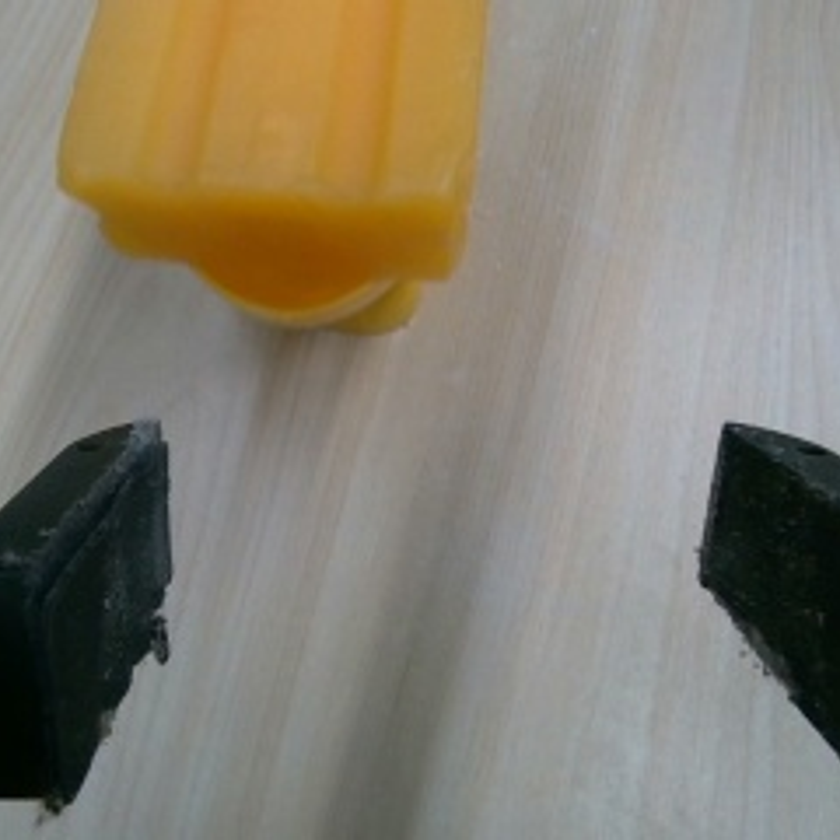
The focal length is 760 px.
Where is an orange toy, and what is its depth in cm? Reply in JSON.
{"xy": [278, 134], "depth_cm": 12.3}
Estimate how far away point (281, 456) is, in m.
0.199
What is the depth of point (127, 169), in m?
0.123
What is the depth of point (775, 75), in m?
0.226
